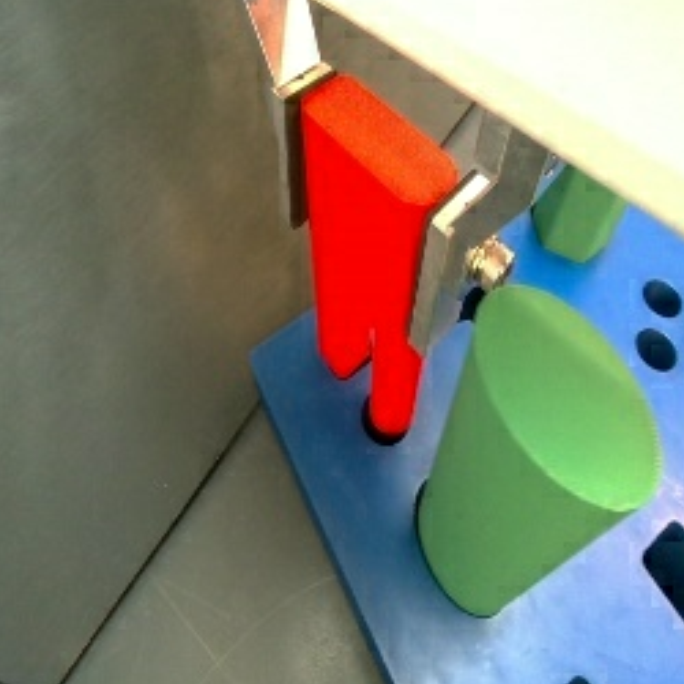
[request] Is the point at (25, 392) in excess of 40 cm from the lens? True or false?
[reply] false
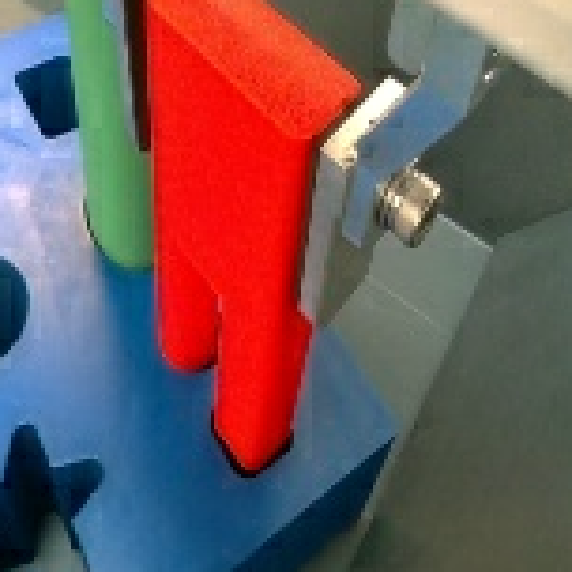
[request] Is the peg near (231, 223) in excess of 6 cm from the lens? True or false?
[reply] true
